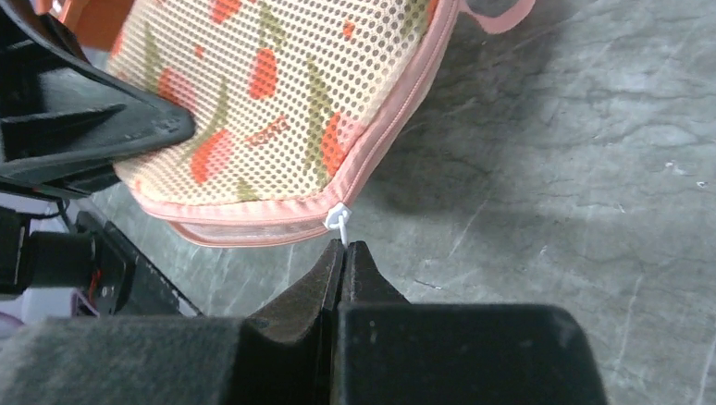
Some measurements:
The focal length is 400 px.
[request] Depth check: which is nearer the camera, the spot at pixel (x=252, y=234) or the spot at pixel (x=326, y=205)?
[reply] The spot at pixel (x=326, y=205).
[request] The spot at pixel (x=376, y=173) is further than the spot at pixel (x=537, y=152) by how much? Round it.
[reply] 0.06 meters.
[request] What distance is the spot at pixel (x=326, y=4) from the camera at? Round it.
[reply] 0.15 meters.
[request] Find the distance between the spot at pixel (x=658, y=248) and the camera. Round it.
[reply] 0.14 meters.
